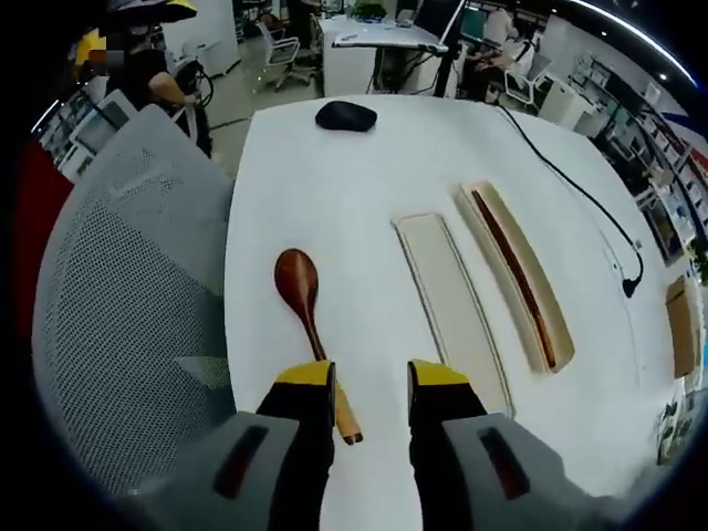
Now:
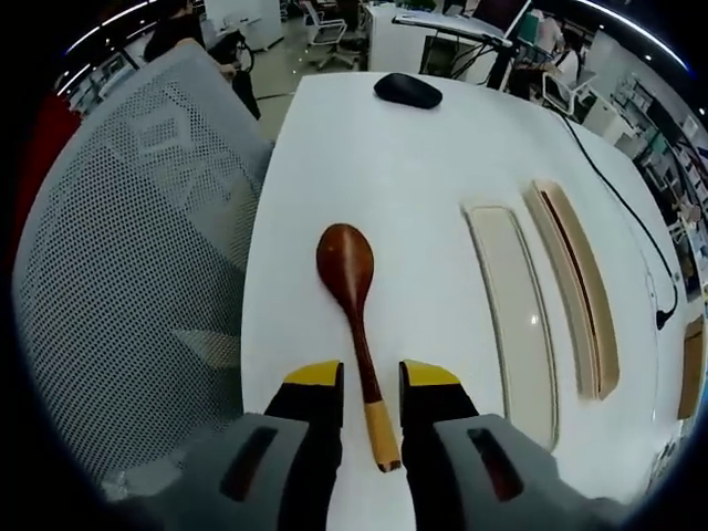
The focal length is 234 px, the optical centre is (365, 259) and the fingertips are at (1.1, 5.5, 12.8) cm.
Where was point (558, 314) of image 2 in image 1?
[495, 303]
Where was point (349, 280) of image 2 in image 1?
[302, 295]
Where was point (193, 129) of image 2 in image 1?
[165, 177]
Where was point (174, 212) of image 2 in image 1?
[158, 252]
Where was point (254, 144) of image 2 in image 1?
[218, 183]
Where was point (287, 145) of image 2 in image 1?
[244, 182]
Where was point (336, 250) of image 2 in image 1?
[291, 270]
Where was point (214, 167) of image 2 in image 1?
[186, 208]
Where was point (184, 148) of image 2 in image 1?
[159, 194]
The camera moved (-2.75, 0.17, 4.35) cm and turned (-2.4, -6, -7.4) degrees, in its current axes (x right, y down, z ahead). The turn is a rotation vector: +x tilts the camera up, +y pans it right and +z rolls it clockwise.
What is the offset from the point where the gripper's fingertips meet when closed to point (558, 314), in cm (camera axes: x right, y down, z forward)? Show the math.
Same point in image 1: (495, 303)
Lens distortion: too large to triangulate
Estimated depth ≈ 15.3 cm
Right of the camera ≈ 17.4 cm
Down from the camera ≈ 5.0 cm
From the fingertips = (right, down, depth) − fingertips = (17.4, 5.0, 15.3) − (1.1, 5.5, 12.8) = (16.3, -0.5, 2.5) cm
Between the fingers? no
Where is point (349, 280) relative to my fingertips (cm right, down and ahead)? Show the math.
Same point in image 1: (302, 295)
Lens distortion: too large to triangulate
Estimated depth ≈ 15.4 cm
Right of the camera = (x − centre x) × depth / focal length = (349 − 365) × 15.4 / 234 = -1.1 cm
Down from the camera = (y − centre y) × depth / focal length = (280 − 259) × 15.4 / 234 = 1.4 cm
From the fingertips = (right, down, depth) − fingertips = (-1.1, 1.4, 15.4) − (1.1, 5.5, 12.8) = (-2.2, -4.1, 2.6) cm
Between the fingers? no
